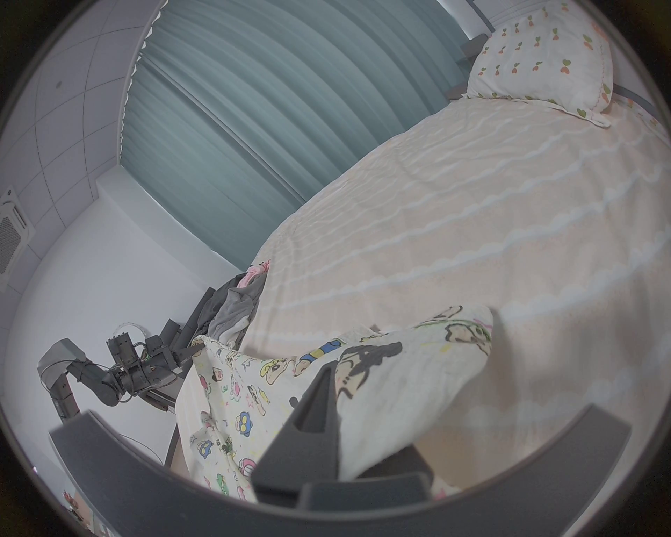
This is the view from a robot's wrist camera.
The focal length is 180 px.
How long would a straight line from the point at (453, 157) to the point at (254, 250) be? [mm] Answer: 2238 millimetres
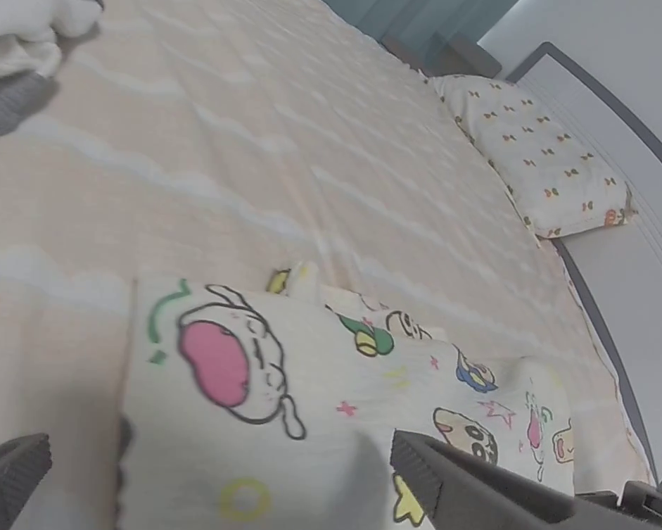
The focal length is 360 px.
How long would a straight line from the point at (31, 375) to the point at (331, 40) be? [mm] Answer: 774 millimetres
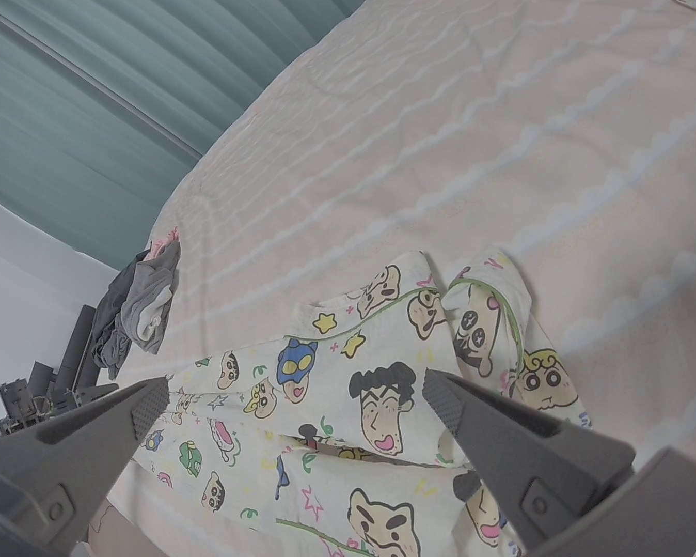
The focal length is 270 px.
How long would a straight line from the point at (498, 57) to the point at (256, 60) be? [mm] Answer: 1341 millimetres
